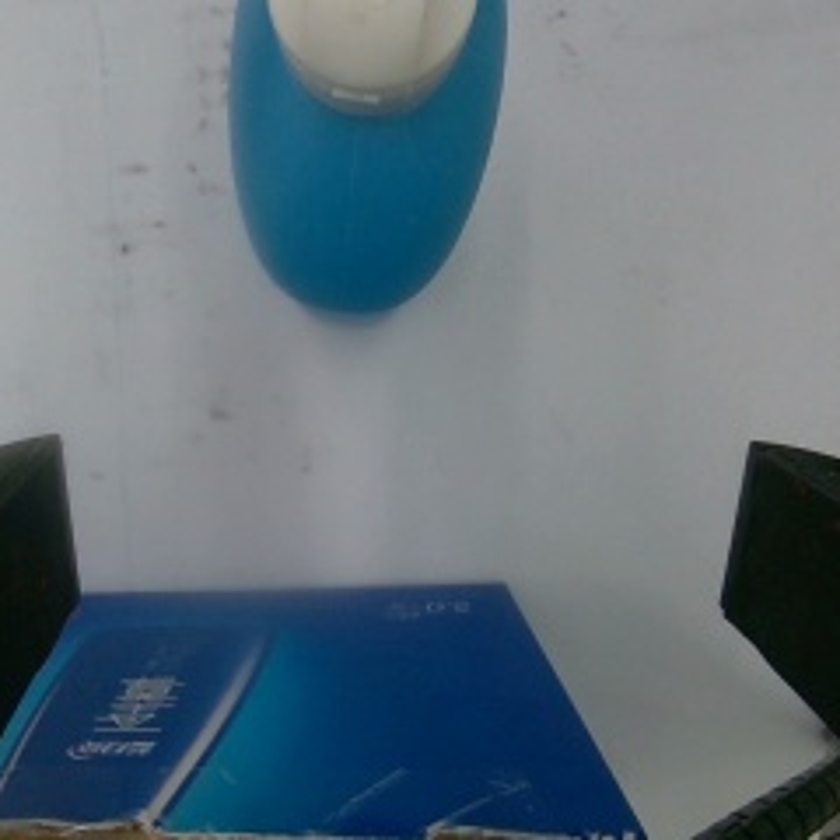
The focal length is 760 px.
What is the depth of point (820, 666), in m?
0.081
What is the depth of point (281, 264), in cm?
16.1
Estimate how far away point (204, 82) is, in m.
0.306
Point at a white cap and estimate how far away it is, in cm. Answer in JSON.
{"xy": [369, 47], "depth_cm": 11.9}
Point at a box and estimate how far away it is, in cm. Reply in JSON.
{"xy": [313, 712], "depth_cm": 21.3}
